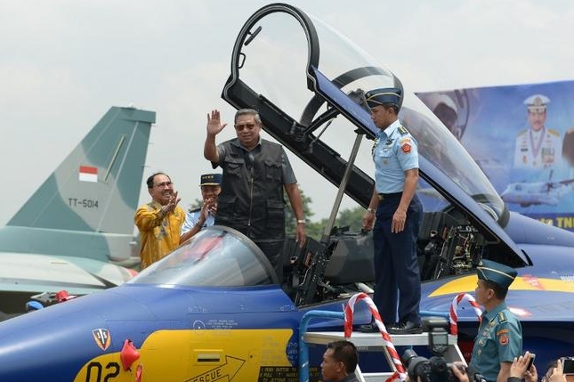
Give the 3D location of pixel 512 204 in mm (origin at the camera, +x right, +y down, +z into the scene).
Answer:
(6549, 388, 27216)

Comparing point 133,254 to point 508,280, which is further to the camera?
point 133,254

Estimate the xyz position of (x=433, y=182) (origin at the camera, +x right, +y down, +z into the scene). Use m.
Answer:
(1.12, -0.07, 7.15)

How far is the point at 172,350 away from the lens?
5.81 m

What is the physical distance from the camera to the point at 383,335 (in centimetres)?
603

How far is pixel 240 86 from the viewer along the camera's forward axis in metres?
8.05

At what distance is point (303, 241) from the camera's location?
716 cm

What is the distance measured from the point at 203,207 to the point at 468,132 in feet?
70.5

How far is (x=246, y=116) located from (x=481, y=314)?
2.32m

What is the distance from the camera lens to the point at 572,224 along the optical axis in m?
25.9

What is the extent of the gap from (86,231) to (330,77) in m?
15.7

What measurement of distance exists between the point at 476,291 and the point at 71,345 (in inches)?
97.6

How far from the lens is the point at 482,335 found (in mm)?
5703

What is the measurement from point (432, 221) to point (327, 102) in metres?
1.50

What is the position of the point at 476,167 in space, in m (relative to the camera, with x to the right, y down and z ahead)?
(1.64, -0.20, 8.12)

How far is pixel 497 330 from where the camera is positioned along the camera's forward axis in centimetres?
555

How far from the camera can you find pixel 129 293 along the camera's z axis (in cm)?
611

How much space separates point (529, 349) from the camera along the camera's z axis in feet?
22.5

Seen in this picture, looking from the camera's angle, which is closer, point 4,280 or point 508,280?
point 508,280

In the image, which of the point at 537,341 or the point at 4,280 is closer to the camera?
the point at 537,341

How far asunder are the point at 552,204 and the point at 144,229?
19952 millimetres

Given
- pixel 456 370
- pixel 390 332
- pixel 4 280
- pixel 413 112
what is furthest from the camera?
pixel 4 280

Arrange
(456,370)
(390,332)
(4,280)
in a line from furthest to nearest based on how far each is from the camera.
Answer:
(4,280), (390,332), (456,370)
